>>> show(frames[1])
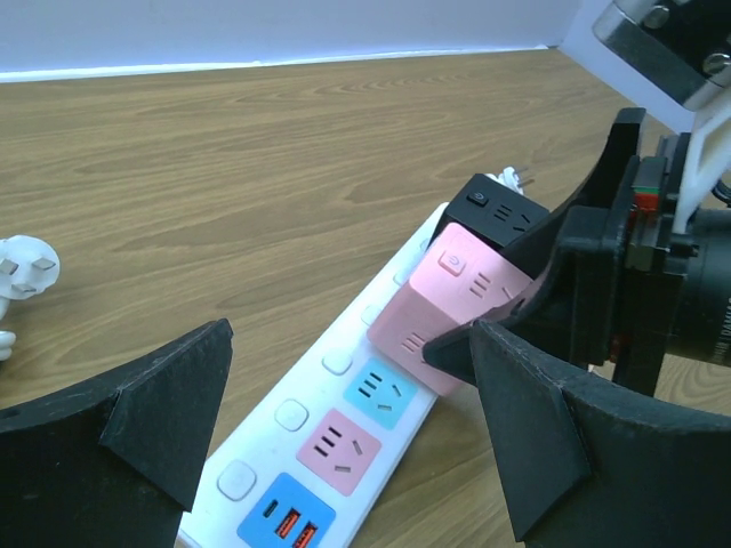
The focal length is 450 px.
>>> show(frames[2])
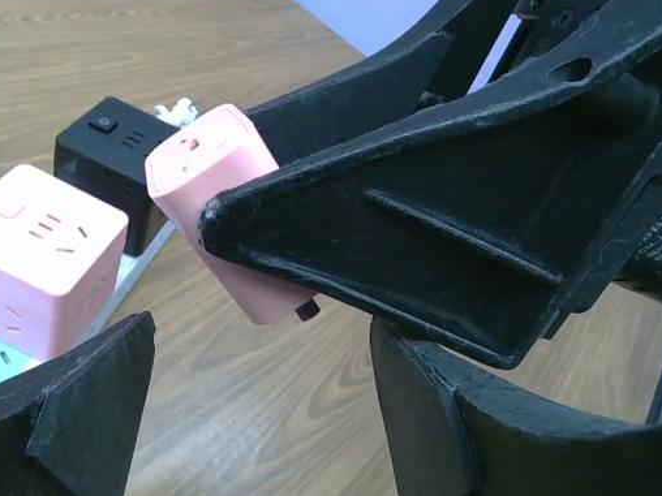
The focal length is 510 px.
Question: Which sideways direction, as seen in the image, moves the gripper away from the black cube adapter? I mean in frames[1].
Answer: Left.

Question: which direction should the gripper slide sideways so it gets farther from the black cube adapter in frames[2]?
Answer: Right.

